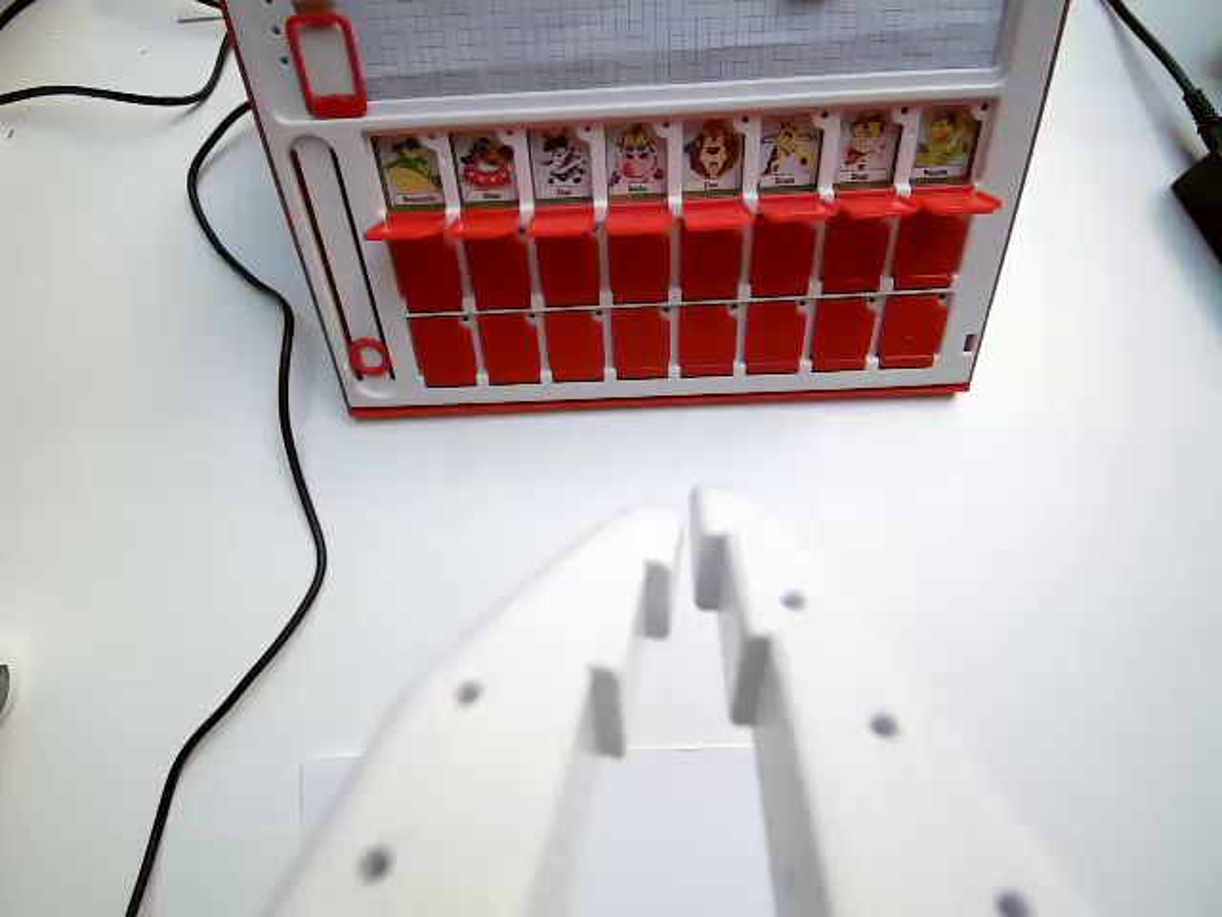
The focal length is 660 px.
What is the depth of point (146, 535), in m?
0.319
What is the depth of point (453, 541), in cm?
31.3
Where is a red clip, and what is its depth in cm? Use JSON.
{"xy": [329, 62], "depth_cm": 24.4}
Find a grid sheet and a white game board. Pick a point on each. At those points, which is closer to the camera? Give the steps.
Grid sheet: at (669, 39), depth: about 24.6 cm
White game board: at (669, 388), depth: about 32.5 cm
Depths: 24.6 < 32.5
Closer to the camera: grid sheet
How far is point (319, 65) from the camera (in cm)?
24.5
